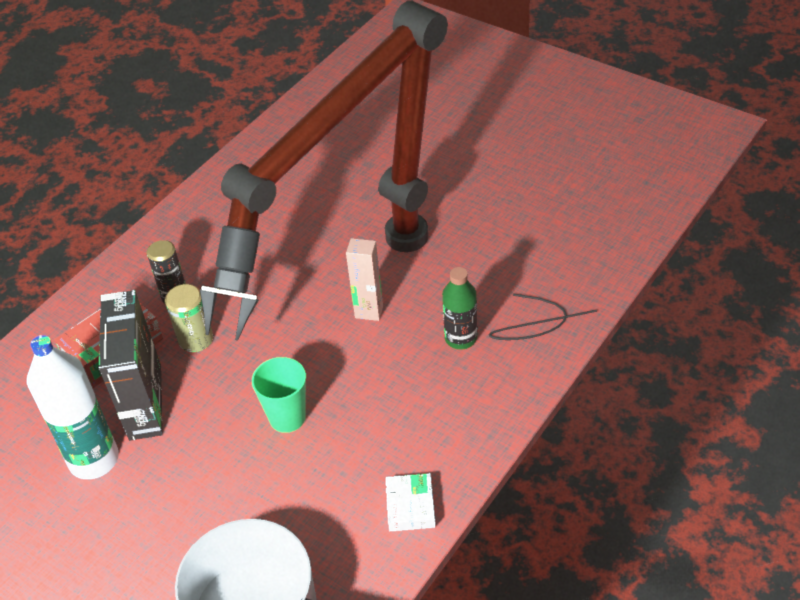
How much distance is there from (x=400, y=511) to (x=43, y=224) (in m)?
2.191

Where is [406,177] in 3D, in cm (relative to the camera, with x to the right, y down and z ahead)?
(1.2, -22.9, 216.1)

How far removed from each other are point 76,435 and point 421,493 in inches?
22.37

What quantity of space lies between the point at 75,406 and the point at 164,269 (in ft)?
1.286

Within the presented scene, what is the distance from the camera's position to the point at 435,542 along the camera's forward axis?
1845 mm

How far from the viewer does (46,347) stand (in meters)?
1.759

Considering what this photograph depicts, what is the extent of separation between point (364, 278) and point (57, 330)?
0.608m

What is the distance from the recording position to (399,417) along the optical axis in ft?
6.604

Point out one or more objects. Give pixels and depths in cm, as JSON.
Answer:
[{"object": "box", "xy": [130, 365], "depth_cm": 187.0}]

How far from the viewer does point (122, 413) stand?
195.7cm

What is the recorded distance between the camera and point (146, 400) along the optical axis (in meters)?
1.941

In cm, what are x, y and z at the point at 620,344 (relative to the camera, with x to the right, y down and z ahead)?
(60.6, 12.2, 317.5)

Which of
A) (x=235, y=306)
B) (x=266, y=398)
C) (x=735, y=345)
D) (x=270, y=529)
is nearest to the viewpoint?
(x=270, y=529)

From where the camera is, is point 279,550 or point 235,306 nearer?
point 279,550

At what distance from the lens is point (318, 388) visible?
81.37 inches

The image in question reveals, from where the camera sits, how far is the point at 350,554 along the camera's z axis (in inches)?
72.44

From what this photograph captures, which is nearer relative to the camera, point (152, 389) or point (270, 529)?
point (270, 529)

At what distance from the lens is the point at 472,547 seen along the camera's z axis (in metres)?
2.786
